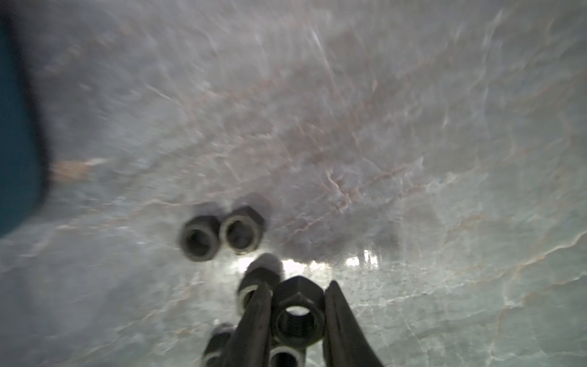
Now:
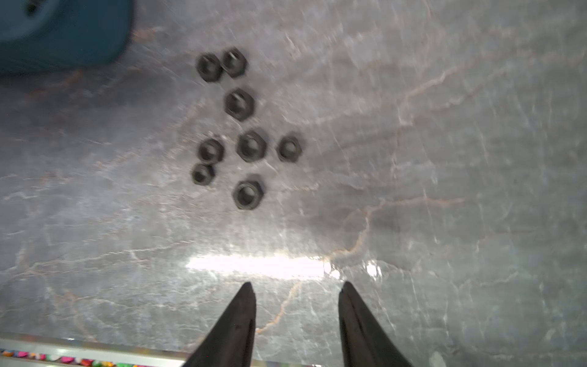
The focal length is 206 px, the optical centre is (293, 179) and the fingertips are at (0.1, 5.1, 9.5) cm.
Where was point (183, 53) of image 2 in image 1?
[151, 203]
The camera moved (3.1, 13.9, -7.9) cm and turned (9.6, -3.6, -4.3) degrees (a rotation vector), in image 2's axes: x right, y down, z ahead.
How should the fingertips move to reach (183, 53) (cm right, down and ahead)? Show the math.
In image 1: (151, 203)
Lens distortion: small
Corrected for the turn = (151, 203) rotated by (-9.6, 3.6, 4.3) degrees = (163, 227)
Parallax in y = 227 - 53 = 174 px
Pixels from centre = 227 - 179 = 48 px
Depth = (focal length * move down - pixels from centre * move ahead) / parallax = (206 * 13.9 - 48 * (-7.9)) / 174 = (2863.4 - (-379.2)) / 174 = 3242.6 / 174 = 18.6 cm
Right of the camera: about -10.0 cm
Down from the camera: about -10.7 cm
From the fingertips = (right, down, depth) - fingertips = (-10.0, -10.7, 18.6) - (0.1, 5.1, 9.5) = (-10.1, -15.8, 9.1) cm
Would the fingertips close on that exact spot? no
